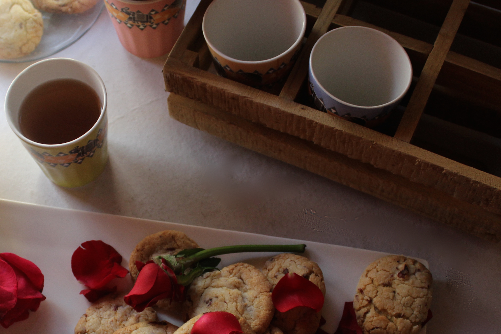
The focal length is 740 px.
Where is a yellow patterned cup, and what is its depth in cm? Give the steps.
Location: (74, 151)
Edge pixels: (40, 61), (82, 185)
Apparent size = √((82 − 40)² + (185 − 61)²) = 131 px
Actual size ≈ 9.2 cm
Depth = focal length × actual size / apparent size = 740 × 9.2 / 131 = 52.0 cm
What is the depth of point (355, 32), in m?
0.495
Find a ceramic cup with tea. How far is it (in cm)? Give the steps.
Location: (61, 119)
Edge pixels: (41, 61), (83, 183)
Apparent size = √((83 − 41)² + (183 − 61)²) = 129 px
Actual size ≈ 9.1 cm
Depth = focal length × actual size / apparent size = 740 × 9.1 / 129 = 52.2 cm
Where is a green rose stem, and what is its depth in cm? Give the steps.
Location: (240, 249)
Edge pixels: (182, 259), (304, 245)
Apparent size = √((304 − 182)² + (259 − 245)²) = 123 px
Actual size ≈ 8.4 cm
Depth = focal length × actual size / apparent size = 740 × 8.4 / 123 = 50.5 cm
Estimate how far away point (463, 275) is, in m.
0.530
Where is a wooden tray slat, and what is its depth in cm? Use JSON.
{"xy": [436, 57], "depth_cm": 48.5}
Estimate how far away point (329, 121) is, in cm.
47.6
